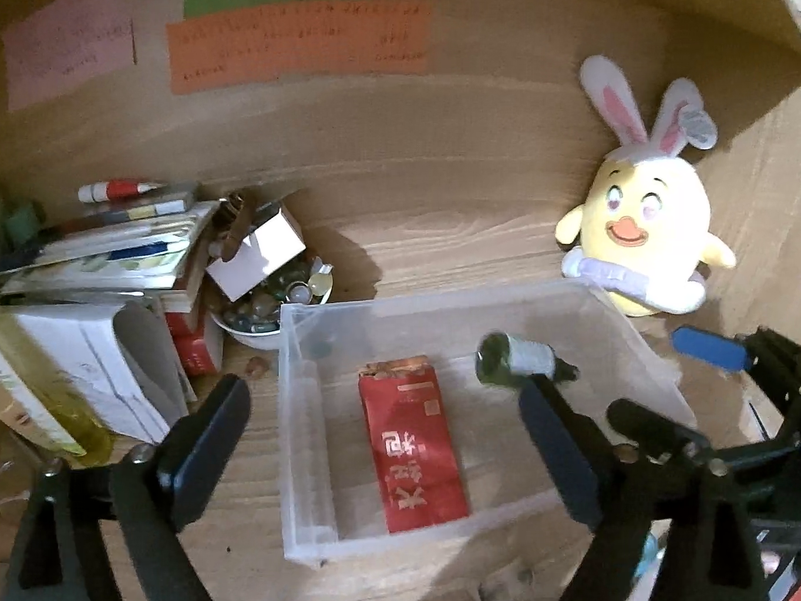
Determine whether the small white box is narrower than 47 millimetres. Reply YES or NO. YES
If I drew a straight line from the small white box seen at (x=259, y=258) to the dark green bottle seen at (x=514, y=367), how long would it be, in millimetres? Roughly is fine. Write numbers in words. One hundred ninety-nine millimetres
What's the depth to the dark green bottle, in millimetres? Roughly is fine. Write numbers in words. Two hundred thirty-eight millimetres
